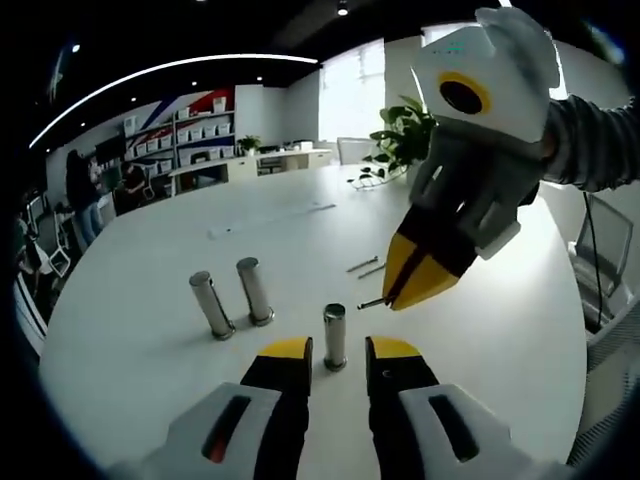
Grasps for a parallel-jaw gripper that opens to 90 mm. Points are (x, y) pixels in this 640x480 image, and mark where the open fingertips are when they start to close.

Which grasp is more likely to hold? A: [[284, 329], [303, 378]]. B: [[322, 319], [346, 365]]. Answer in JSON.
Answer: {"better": "B", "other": "misses"}

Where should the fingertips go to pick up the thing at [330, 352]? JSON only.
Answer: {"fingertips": [[321, 358], [347, 325]]}

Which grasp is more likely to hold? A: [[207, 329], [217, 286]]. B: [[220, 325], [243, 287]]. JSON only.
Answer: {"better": "A", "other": "slips"}

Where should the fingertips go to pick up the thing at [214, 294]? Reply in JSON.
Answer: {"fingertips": [[190, 315], [231, 296]]}

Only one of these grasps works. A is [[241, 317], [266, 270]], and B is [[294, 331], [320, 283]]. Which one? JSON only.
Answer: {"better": "A", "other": "misses"}

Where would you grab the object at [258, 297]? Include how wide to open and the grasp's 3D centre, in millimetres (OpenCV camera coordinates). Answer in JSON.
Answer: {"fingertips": [[232, 297], [276, 286]], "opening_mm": 42, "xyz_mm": [-71, 42, 176]}

